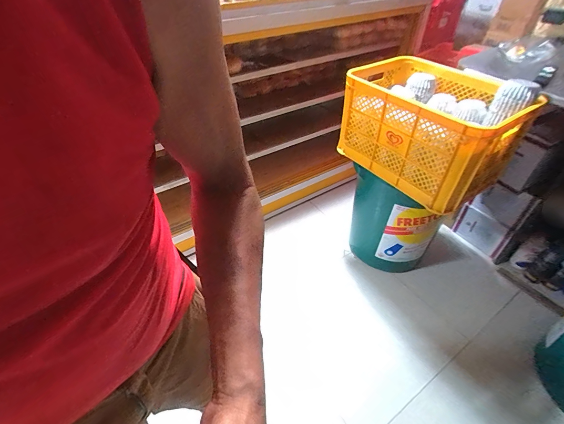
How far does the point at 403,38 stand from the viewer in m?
1.527

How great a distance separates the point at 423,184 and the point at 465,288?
2.273ft

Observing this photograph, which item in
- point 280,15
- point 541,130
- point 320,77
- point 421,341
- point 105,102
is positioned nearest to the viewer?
point 105,102

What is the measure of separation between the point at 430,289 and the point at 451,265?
194 millimetres

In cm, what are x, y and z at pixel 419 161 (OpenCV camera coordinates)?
(41.4, -15.3, 90.7)

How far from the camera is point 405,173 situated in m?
0.965

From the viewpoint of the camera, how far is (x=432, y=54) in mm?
1566

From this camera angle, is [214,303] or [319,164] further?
[319,164]

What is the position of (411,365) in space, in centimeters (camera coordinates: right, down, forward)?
(46.7, 55.3, 108.2)

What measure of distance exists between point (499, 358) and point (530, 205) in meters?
0.616

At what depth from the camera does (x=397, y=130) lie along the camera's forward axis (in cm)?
92.2

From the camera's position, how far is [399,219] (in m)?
1.150

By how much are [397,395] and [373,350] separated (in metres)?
0.165

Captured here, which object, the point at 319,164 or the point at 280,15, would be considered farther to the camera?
the point at 319,164

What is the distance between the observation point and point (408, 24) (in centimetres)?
146.6

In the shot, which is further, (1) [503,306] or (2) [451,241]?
(2) [451,241]

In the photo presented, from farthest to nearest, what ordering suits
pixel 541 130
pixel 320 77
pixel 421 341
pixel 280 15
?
pixel 320 77 > pixel 280 15 > pixel 421 341 > pixel 541 130

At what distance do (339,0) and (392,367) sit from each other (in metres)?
1.355

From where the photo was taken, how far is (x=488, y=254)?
1.460 meters

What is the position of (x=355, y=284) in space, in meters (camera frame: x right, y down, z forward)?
(0.340, 0.334, 1.388)

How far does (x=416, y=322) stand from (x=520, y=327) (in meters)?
0.375

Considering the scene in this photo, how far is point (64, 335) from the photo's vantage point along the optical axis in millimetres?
227

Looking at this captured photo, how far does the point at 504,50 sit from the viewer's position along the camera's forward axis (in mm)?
1058
